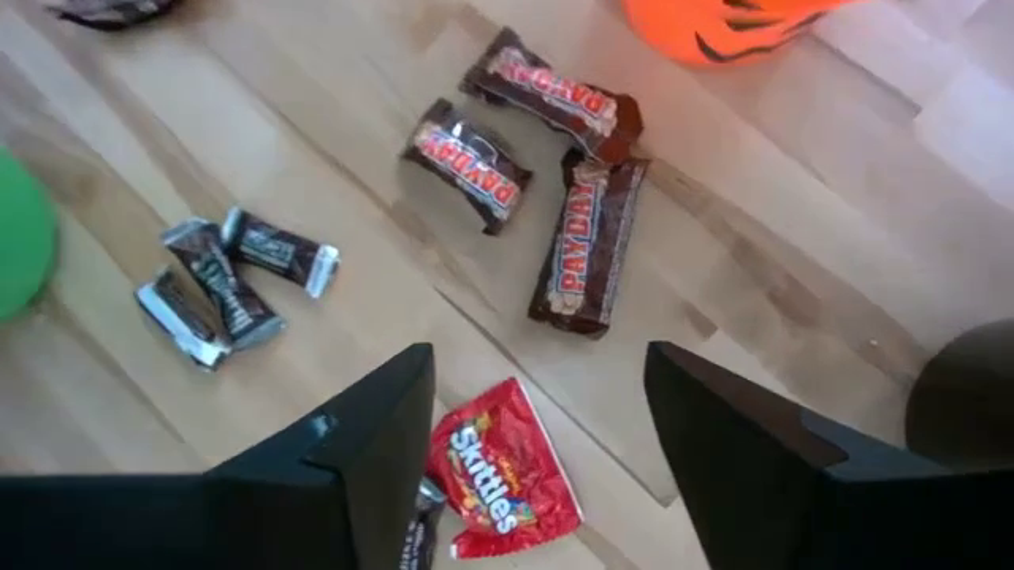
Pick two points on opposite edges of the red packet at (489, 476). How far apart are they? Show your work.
Real size ≈ 6.0 cm
Endpoints: (446, 495), (553, 450)
Apparent size = √((553 - 446)² + (495 - 450)²) = 116 px
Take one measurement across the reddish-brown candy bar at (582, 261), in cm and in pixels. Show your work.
Real size ≈ 8.5 cm
Endpoints: (566, 330), (605, 165)
Apparent size = √((605 - 566)² + (330 - 165)²) = 170 px
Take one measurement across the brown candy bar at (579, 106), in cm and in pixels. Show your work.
Real size ≈ 9.3 cm
Endpoints: (481, 57), (638, 136)
Apparent size = √((638 - 481)² + (136 - 57)²) = 176 px
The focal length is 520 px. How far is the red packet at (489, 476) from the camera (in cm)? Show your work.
Distance = focal length × real size / apparent size = 520 × 6.0 / 116 = 26.9 cm
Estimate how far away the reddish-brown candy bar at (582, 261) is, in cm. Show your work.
Distance = focal length × real size / apparent size = 520 × 8.5 / 170 = 26.0 cm
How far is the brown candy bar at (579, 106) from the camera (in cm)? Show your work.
Distance = focal length × real size / apparent size = 520 × 9.3 / 176 = 27.5 cm
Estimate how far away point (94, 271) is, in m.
0.325
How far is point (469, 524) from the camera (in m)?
0.264
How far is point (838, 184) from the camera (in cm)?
25.6
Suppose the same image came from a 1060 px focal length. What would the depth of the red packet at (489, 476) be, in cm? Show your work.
Distance = focal length × real size / apparent size = 1060 × 6.0 / 116 = 54.8 cm
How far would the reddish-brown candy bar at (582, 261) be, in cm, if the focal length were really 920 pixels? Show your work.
Distance = focal length × real size / apparent size = 920 × 8.5 / 170 = 46.0 cm
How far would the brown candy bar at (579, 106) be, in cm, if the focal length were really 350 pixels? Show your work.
Distance = focal length × real size / apparent size = 350 × 9.3 / 176 = 18.5 cm
